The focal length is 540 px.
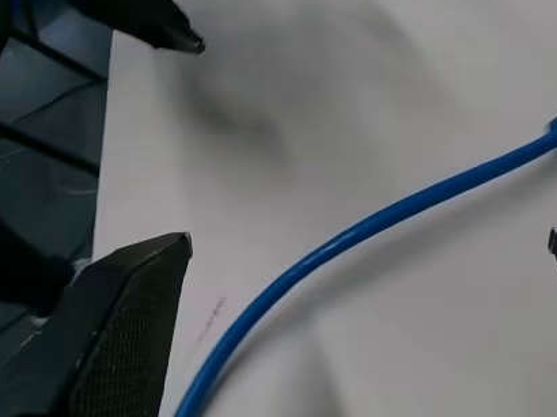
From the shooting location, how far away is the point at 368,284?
14.9 centimetres

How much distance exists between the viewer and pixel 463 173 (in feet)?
0.49

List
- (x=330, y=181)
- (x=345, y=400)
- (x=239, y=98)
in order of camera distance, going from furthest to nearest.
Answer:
1. (x=239, y=98)
2. (x=330, y=181)
3. (x=345, y=400)

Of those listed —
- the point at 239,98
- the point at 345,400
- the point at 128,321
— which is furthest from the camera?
the point at 239,98

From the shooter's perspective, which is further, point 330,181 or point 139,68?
point 139,68

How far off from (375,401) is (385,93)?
0.371 ft

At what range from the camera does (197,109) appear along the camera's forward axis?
0.23 m

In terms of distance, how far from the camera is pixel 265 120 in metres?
0.21

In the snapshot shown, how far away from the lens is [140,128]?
0.24 meters

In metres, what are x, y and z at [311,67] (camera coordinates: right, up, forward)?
(0.014, 0.059, 0.221)

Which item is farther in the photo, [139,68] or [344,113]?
[139,68]

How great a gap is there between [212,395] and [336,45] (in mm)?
149

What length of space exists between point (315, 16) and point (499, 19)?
0.267ft

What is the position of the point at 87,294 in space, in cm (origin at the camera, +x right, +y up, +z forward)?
(-2.5, -1.1, 7.3)

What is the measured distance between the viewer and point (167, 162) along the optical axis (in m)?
0.22

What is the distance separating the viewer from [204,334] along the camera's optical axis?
159 mm

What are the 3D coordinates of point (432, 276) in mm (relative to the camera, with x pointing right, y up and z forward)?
(42, -18, 144)

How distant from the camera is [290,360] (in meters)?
0.15

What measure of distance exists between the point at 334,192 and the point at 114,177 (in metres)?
0.10

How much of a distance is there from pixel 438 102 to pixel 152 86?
0.440ft

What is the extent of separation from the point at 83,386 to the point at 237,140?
0.511 ft

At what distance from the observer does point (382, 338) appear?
0.460ft

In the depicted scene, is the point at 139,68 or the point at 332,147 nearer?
the point at 332,147
